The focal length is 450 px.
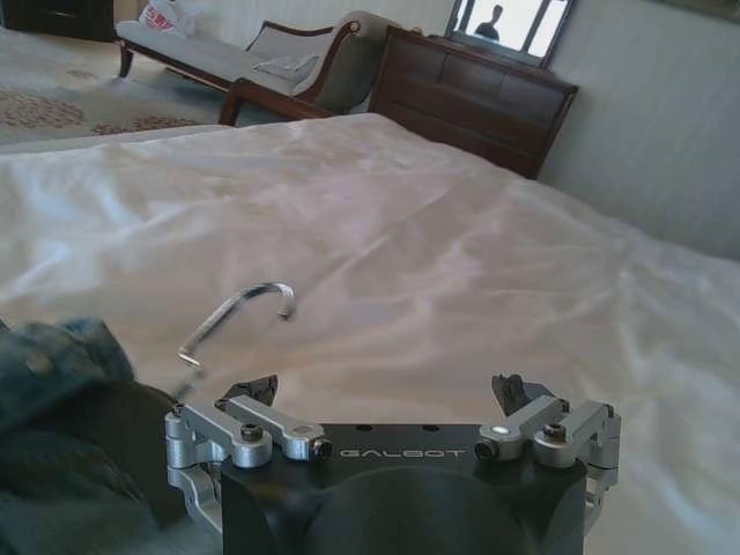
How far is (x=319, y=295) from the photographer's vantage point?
50.0 cm

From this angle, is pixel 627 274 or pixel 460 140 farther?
pixel 460 140

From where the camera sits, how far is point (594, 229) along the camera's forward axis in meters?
1.09

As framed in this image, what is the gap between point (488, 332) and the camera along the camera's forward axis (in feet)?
1.69

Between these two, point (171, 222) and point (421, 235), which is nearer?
point (171, 222)

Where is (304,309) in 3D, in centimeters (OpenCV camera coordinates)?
(-6.3, 3.1, 48.0)

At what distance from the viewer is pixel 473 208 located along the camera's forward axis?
91.7 centimetres

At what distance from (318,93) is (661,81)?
2.02 metres

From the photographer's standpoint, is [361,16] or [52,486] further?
[361,16]

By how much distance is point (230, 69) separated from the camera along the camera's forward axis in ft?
9.58

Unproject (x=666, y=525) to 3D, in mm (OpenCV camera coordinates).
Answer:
(247, 201, 367)

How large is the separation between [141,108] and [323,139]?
2.43 meters

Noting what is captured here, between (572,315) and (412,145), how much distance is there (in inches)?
29.44

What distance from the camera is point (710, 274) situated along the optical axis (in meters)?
1.04

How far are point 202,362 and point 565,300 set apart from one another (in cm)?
53.1

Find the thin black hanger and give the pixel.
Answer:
[216, 316]

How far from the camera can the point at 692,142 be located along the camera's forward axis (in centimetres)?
265.2

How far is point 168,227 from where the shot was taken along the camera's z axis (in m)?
0.52
